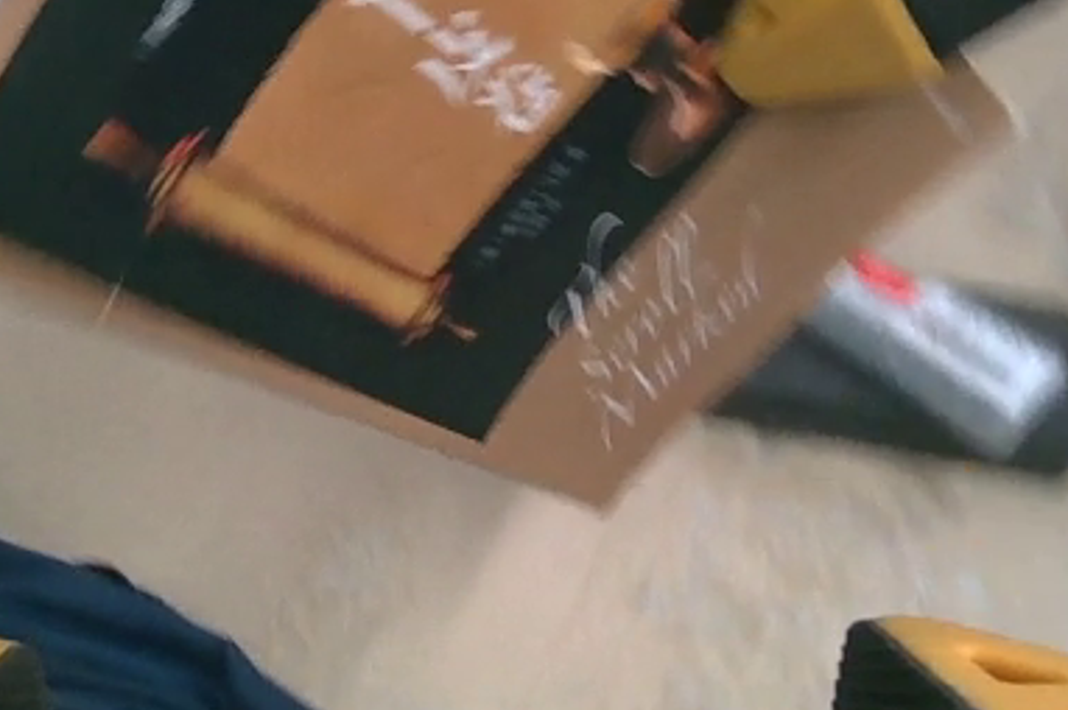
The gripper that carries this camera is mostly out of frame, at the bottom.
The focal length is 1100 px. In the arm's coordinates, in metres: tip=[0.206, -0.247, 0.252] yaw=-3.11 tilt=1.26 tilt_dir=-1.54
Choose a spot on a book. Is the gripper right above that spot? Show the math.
Book: pixel (306, 65)
Going straight down, the gripper lands: below the image
Gap right in the image ≈ -0.021 m
Gap up in the image ≈ 0.102 m
Image right, in the arm's axes = (cos(yaw), sin(yaw)) = (cos(-3.11), sin(-3.11)) = (-1.000, -0.032)
Image up, in the arm's axes = (-sin(yaw), cos(yaw)) = (0.032, -1.000)
Move = gap right × image right + gap up × image up = -0.021 × (-1.000, -0.032) + 0.102 × (0.032, -1.000) = (0.024, -0.101) m
Goal = tip + move = (0.206, -0.247) + (0.024, -0.101) = (0.230, -0.348) m
Distance to move = √(0.024² + (-0.101)²) = 0.104 m
Lined up (within 0.02 m)? 0.104 ≥ 0.02, so no
